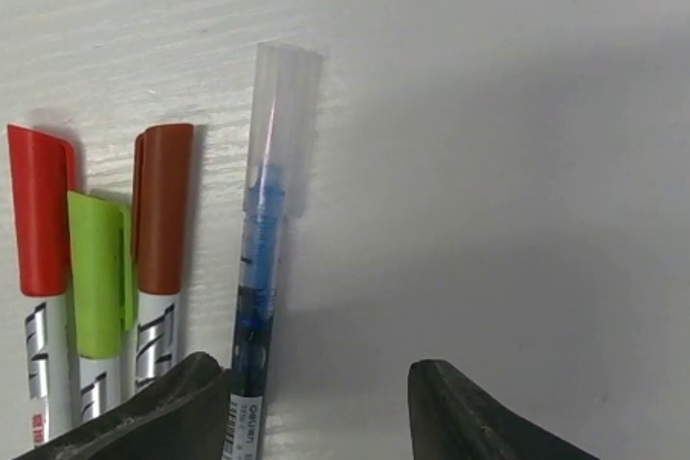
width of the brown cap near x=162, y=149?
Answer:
1.3 centimeters
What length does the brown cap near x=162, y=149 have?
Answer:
4.1 centimeters
